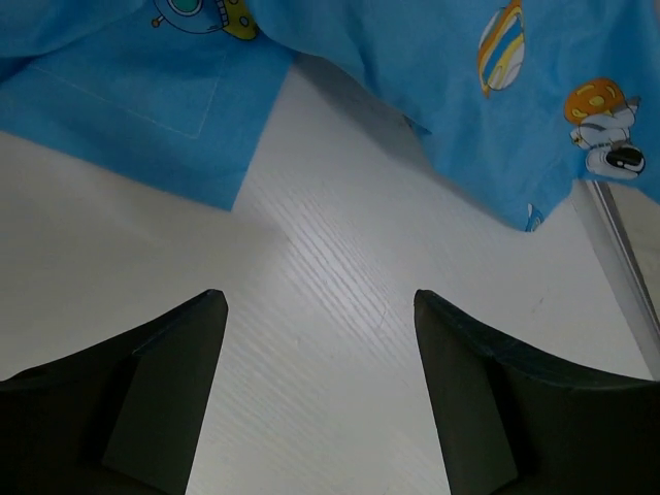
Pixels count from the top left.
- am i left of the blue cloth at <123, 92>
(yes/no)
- no
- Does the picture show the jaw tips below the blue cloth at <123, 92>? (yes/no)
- Yes.
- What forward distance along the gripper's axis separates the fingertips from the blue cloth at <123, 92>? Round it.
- Roughly 0.08 m.
